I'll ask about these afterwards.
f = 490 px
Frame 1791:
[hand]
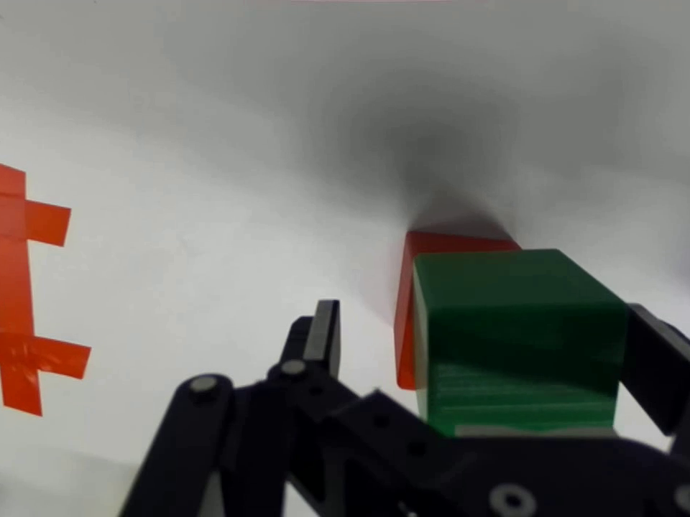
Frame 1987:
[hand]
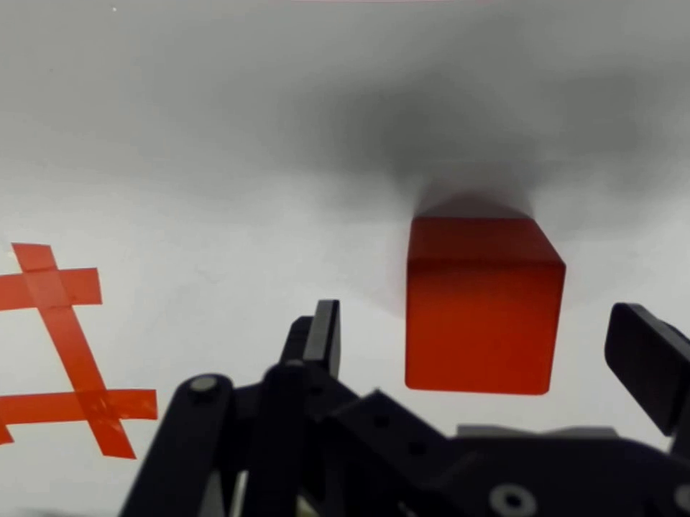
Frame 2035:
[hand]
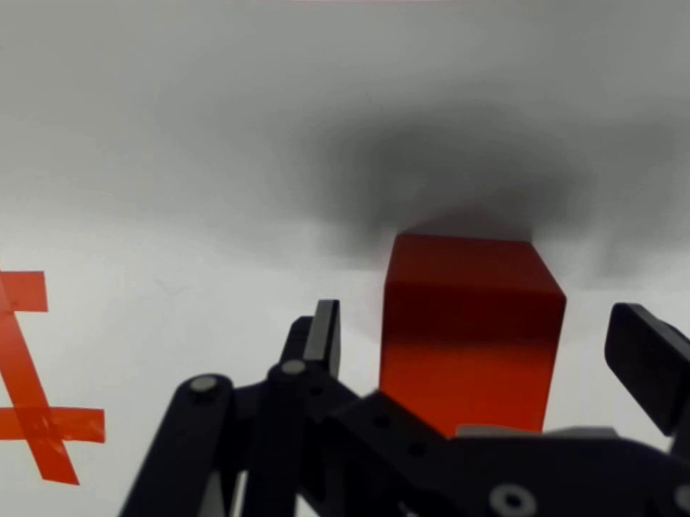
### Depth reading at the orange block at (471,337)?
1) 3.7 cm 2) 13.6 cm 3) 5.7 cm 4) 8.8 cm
2)

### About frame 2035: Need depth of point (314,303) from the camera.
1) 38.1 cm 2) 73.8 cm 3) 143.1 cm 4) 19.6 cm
4)

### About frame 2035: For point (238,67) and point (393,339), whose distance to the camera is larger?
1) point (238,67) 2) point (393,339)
1)

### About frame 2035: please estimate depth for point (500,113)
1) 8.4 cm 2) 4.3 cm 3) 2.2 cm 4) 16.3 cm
4)

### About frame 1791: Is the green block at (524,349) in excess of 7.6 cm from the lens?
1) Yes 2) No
1)

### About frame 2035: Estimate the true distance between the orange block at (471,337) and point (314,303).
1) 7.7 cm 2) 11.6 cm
1)

